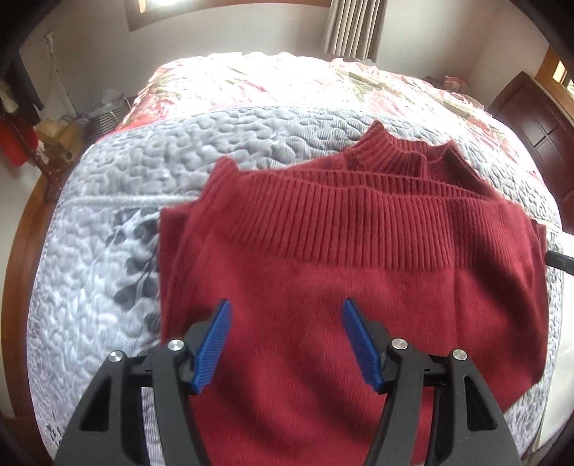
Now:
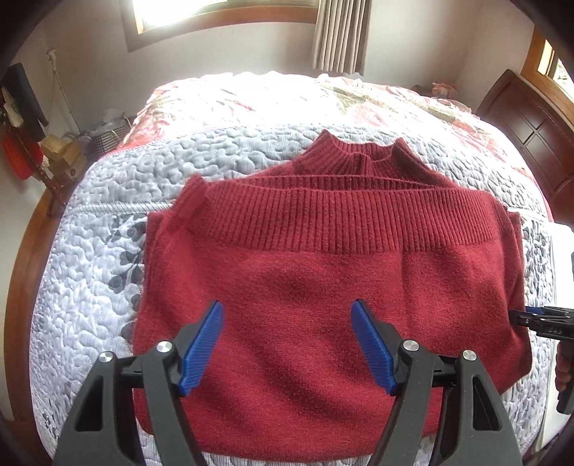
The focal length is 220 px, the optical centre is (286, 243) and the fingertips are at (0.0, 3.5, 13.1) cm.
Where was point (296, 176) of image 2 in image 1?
[350, 172]
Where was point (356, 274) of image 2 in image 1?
[417, 293]
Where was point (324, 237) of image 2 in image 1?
[387, 250]
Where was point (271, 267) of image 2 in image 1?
[332, 286]
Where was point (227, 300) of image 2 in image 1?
[279, 325]
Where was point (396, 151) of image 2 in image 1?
[448, 154]
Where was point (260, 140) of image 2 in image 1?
[298, 124]
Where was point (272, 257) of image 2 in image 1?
[331, 273]
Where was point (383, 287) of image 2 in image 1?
[441, 307]
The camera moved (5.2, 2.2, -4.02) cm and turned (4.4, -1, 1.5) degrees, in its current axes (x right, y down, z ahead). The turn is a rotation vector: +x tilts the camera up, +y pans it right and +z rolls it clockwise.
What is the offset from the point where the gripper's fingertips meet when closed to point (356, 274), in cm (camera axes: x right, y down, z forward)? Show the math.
In image 1: (417, 293)
Lens distortion: too large to triangulate
Estimated depth ≈ 19.7 cm
Right of the camera ≈ 6.5 cm
Down from the camera ≈ 2.8 cm
From the fingertips = (right, down, depth) - fingertips = (6.5, 2.8, 19.7) - (0.0, 3.5, 13.1) = (6.5, -0.7, 6.6) cm
Between the fingers? no
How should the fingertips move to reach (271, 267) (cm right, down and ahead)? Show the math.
In image 1: (332, 286)
Lens distortion: small
With the camera's turn undone = (332, 286) rotated by (-4.4, 1, -1.5) degrees = (338, 303)
Disparity in x = 338 - 271 = 67 px
Pixels from centre = 338 - 286 = 52 px
Depth = (focal length × move right - pixels from centre × move ahead) / disparity = (220 × 5.2 - 52 × (-4.02)) / 67 = (1144 - (-209.04)) / 67 = 1353.04 / 67 = 20.2 cm
Right of the camera = (x - centre x) × depth / focal length = (271 - 286) × 20.2 / 220 = -1.4 cm
Down from the camera = (y - centre y) × depth / focal length = (267 - 243) × 20.2 / 220 = 2.2 cm
From the fingertips = (right, down, depth) - fingertips = (-1.4, 2.2, 20.2) - (0.0, 3.5, 13.1) = (-1.4, -1.3, 7.1) cm
Between the fingers? no
